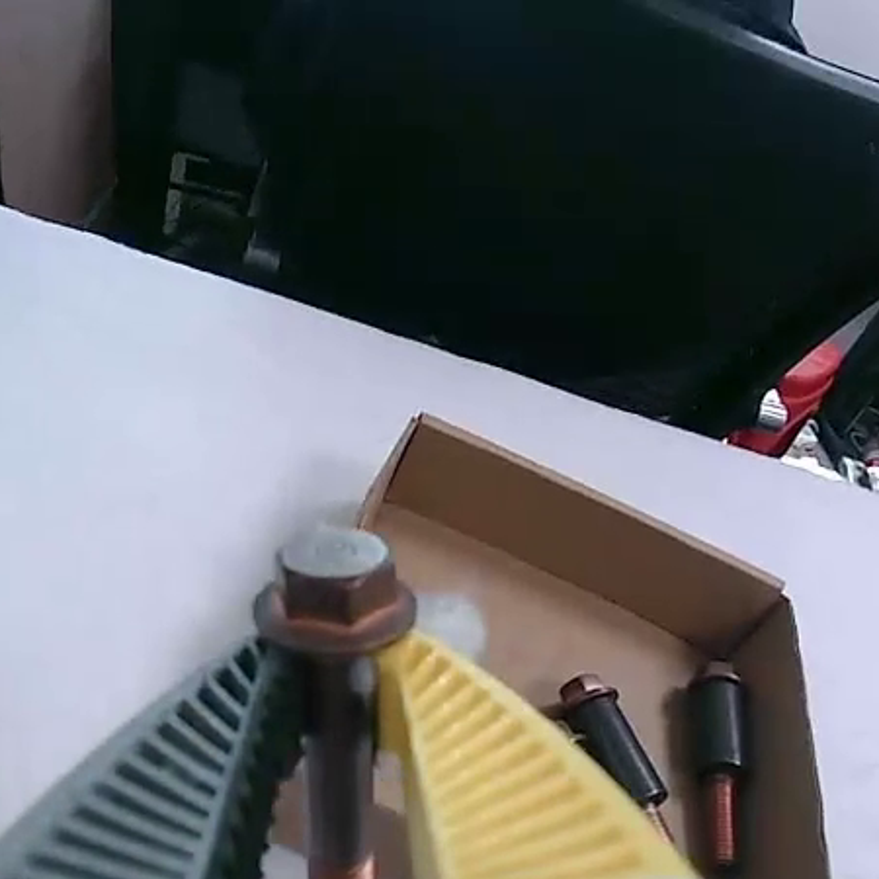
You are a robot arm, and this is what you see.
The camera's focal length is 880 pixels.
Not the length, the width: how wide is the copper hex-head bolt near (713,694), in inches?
About 0.7 inches, judging by the image.
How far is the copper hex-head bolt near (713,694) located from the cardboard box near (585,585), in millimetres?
Roughly 64 millimetres.
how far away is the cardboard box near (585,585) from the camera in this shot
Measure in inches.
The cardboard box near (585,585) sits about 14.1 inches away.
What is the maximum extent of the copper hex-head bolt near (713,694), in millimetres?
I'd guess 74 millimetres.
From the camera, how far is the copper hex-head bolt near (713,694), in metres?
About 0.317 metres.
